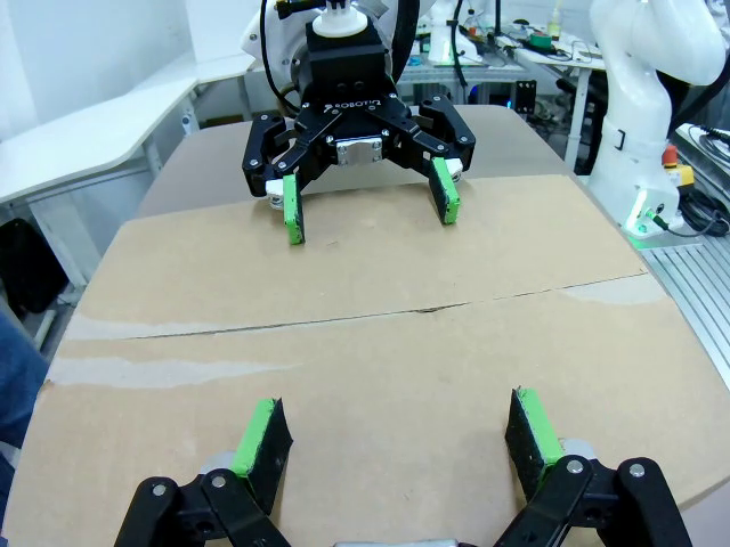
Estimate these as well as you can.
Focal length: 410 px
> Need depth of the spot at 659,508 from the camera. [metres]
0.066 metres
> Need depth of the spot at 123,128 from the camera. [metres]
0.787 metres
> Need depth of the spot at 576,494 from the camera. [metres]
0.079 metres
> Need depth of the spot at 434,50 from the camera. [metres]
1.468 metres
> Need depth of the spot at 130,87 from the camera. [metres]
1.614 metres
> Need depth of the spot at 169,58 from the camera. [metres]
1.922 metres
